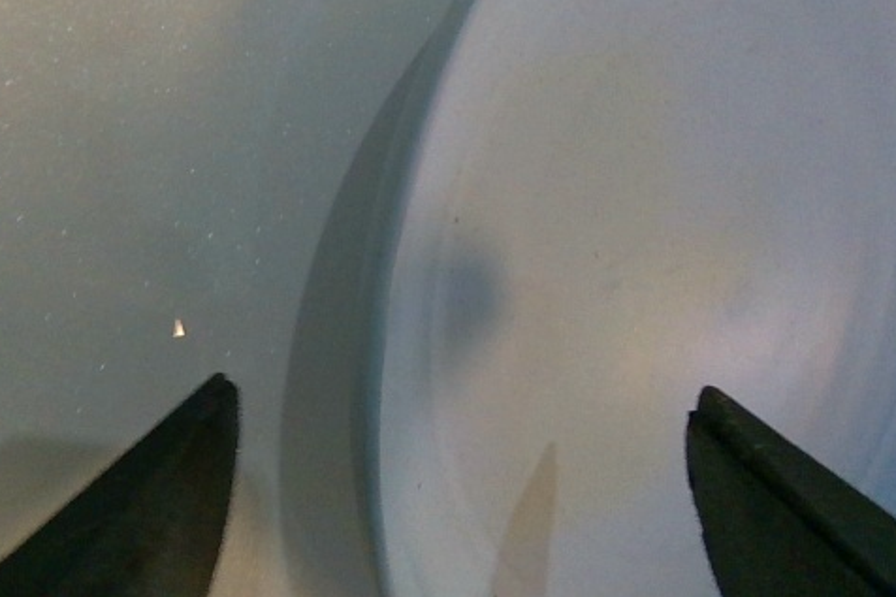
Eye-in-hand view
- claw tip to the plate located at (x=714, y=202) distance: 0.076 m
